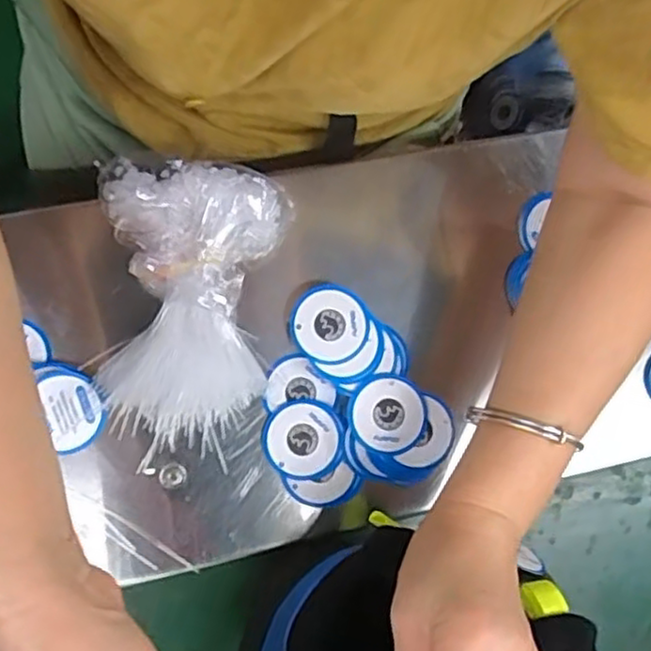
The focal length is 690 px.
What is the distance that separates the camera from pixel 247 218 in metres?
0.424

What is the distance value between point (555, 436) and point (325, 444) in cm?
14.6

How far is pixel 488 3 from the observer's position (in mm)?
281

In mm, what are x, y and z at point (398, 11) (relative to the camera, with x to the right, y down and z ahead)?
(32, -136, 298)

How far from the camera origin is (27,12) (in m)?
0.489

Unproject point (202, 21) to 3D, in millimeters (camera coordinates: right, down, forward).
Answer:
(-58, -143, 325)

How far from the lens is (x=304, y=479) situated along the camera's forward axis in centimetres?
43.7

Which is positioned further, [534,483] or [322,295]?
[322,295]

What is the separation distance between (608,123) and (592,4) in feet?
0.202

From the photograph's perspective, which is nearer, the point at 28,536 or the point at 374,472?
the point at 28,536

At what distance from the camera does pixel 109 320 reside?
0.550 metres

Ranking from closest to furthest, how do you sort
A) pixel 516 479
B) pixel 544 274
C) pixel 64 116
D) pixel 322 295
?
pixel 516 479, pixel 544 274, pixel 322 295, pixel 64 116

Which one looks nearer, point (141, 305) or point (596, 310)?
point (596, 310)

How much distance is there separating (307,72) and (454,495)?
228 millimetres

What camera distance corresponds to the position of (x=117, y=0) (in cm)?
29.6

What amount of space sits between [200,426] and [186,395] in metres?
0.026

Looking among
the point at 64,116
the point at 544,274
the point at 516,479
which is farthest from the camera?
the point at 64,116

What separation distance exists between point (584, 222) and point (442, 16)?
14.4 cm

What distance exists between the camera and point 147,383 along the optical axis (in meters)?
0.402

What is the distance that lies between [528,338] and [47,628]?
0.272m

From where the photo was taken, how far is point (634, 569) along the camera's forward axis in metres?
0.494

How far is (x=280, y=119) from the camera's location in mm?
477

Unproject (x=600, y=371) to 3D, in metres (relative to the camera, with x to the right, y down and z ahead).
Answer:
(0.145, 0.024, 0.364)
